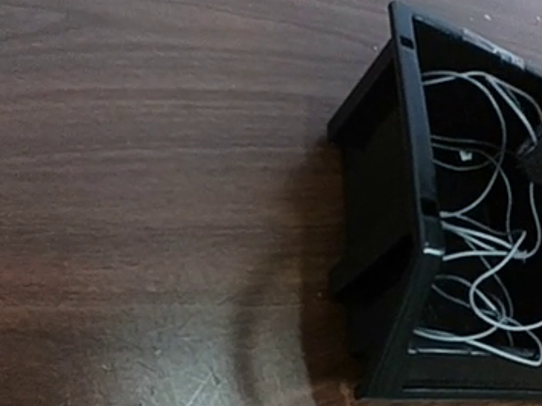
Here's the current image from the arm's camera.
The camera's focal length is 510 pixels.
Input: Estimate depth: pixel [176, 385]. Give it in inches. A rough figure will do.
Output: 7 inches from the camera.
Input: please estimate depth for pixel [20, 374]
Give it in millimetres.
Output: 170 millimetres or so.
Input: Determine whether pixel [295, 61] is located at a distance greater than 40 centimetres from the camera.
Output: No
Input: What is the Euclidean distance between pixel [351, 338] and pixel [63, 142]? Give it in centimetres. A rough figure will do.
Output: Just about 16 centimetres.
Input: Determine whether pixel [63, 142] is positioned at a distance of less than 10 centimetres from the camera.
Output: No
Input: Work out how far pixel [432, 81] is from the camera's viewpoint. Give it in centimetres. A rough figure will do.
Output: Roughly 26 centimetres from the viewpoint.
